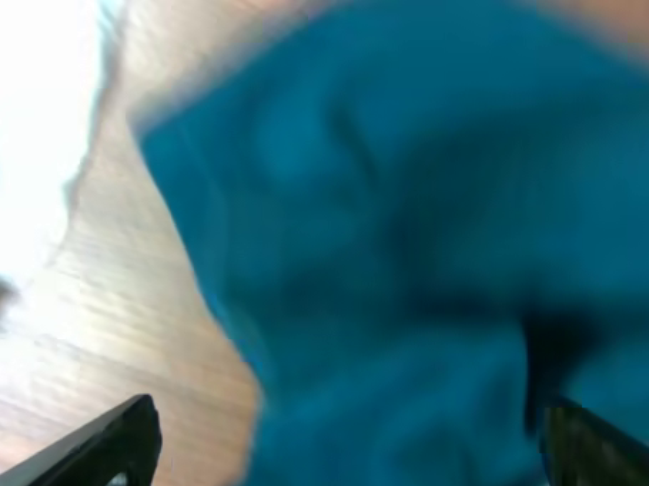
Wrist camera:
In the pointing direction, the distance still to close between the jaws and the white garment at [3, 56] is 84 millimetres.
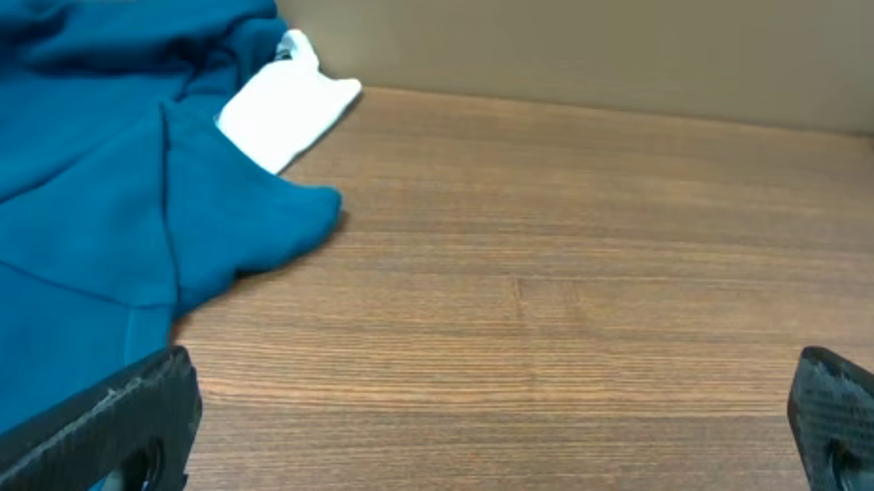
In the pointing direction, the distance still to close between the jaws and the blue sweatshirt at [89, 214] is 206 millimetres.
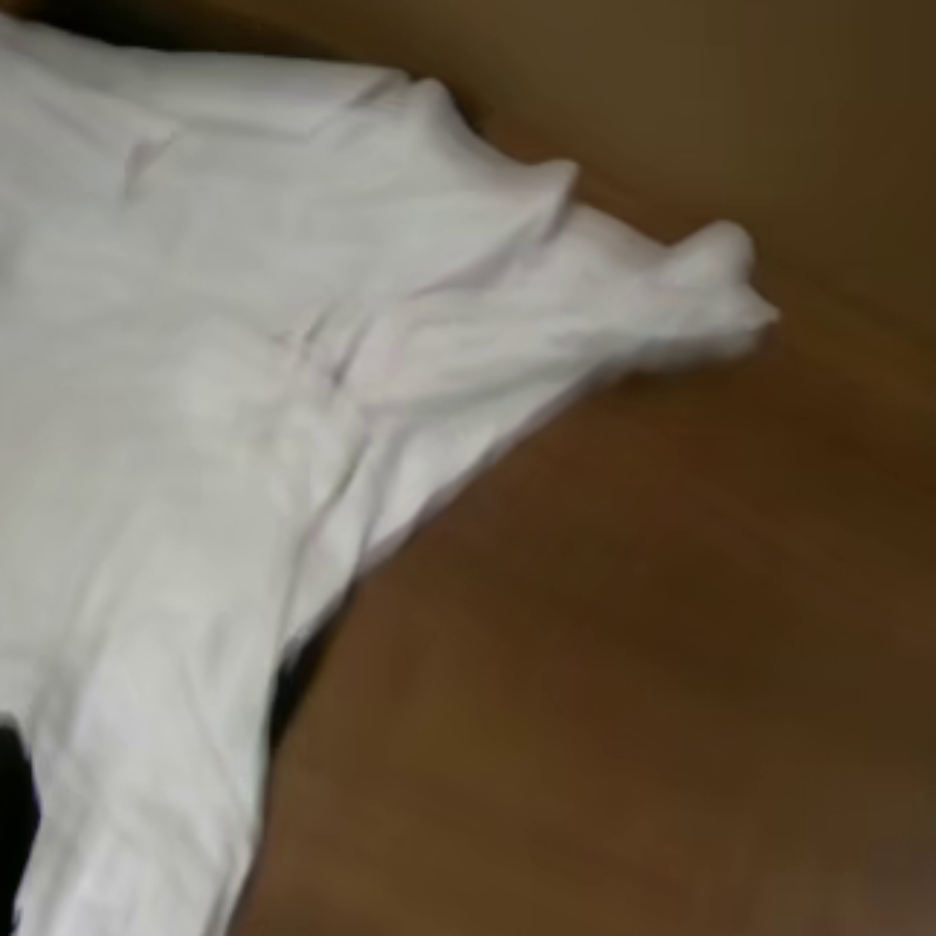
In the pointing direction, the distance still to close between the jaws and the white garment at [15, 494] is 225 millimetres.
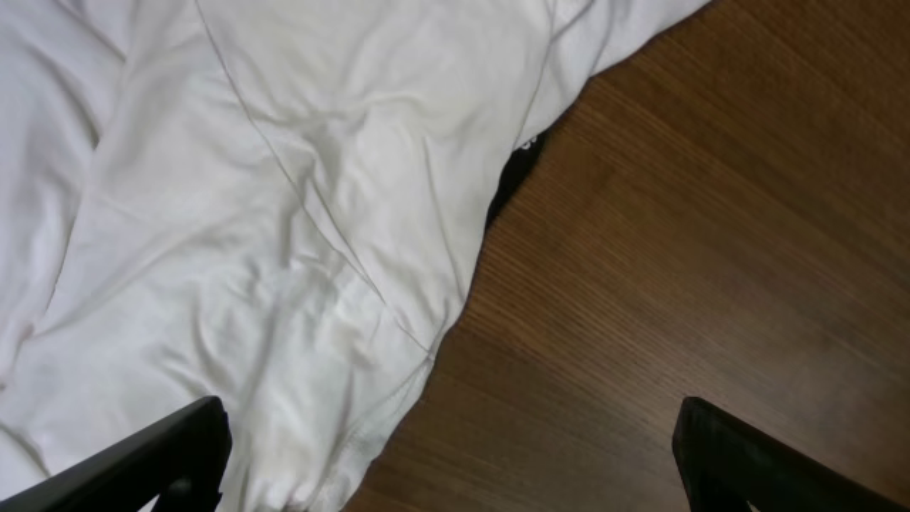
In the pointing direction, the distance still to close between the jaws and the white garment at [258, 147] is 96 millimetres.
